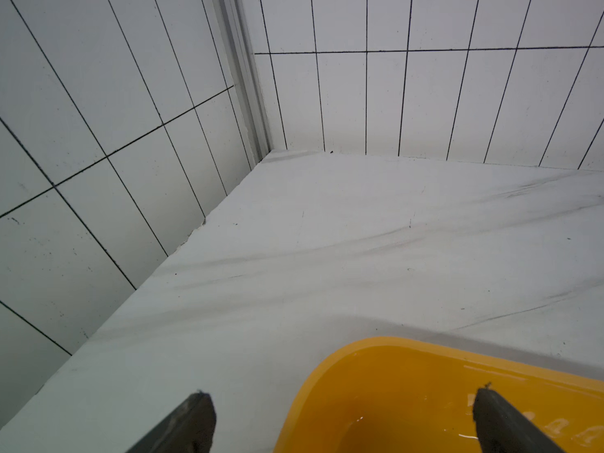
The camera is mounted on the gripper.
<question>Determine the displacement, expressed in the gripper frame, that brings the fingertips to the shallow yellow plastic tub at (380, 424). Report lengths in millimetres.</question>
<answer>right: 33, down: 82, forward: 42</answer>
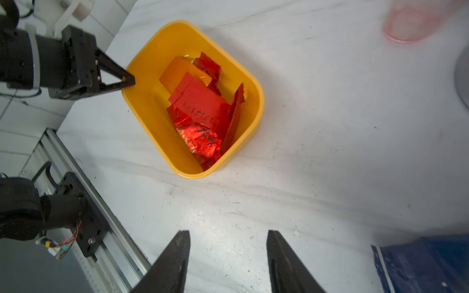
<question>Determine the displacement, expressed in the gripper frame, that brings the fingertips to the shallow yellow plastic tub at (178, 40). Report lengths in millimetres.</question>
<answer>left: 100, up: 117, forward: 298</answer>
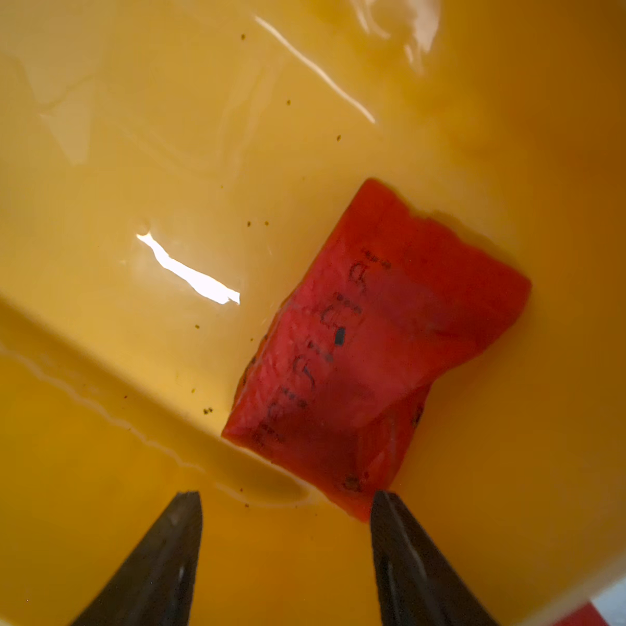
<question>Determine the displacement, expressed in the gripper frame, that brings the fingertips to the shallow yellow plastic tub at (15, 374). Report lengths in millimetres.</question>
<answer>left: 99, up: 13, forward: 40</answer>
